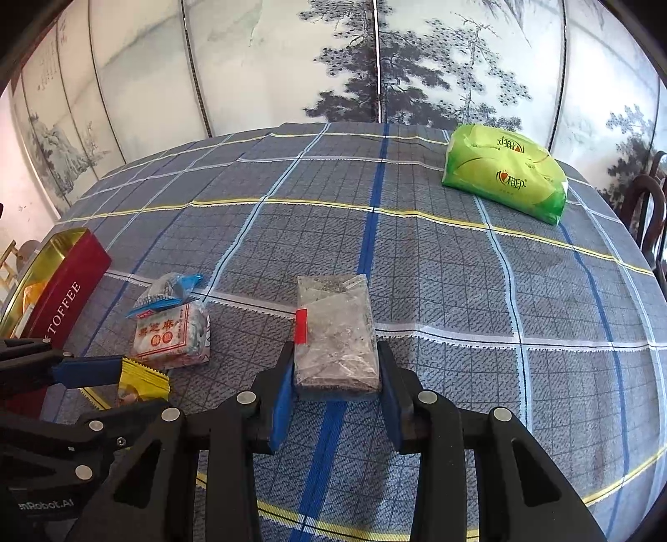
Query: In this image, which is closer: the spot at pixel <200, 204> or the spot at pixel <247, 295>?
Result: The spot at pixel <247, 295>
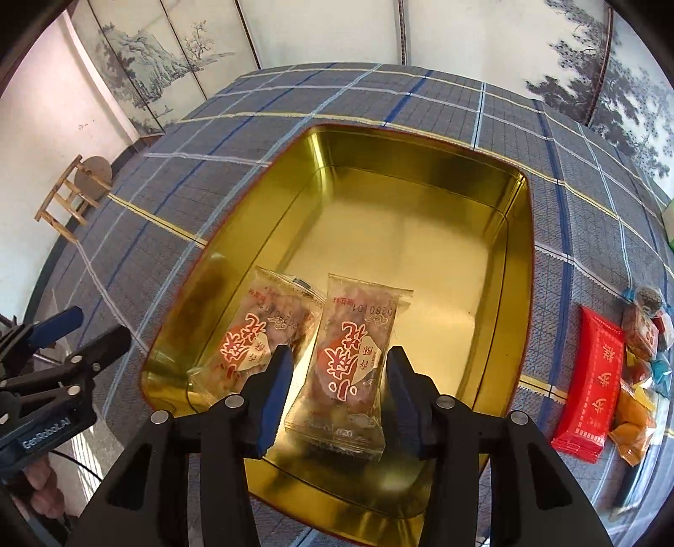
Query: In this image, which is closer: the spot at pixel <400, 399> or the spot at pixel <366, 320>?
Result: The spot at pixel <400, 399>
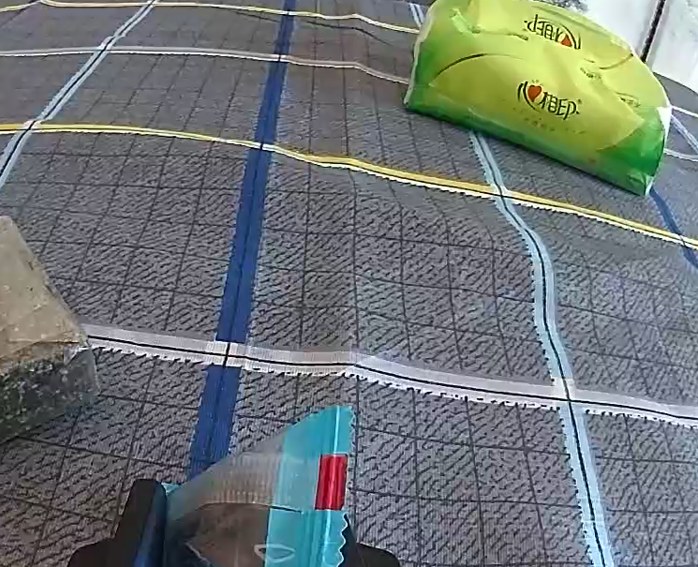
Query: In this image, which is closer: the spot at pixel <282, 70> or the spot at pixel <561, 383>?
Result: The spot at pixel <561, 383>
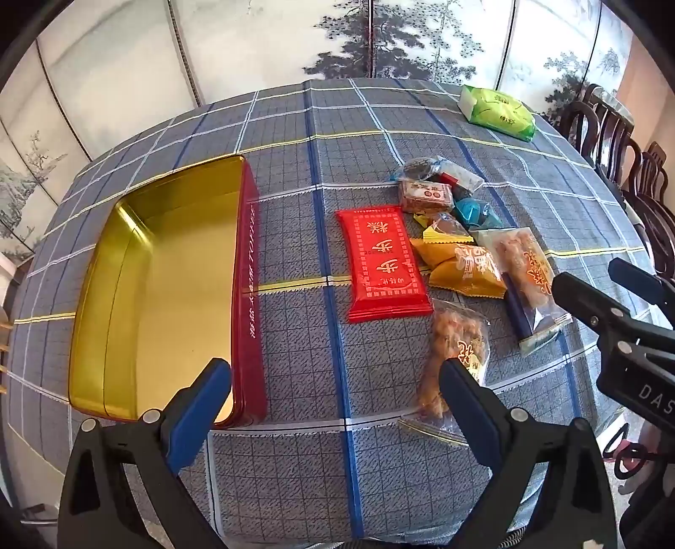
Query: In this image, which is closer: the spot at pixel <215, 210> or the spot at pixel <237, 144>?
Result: The spot at pixel <215, 210>
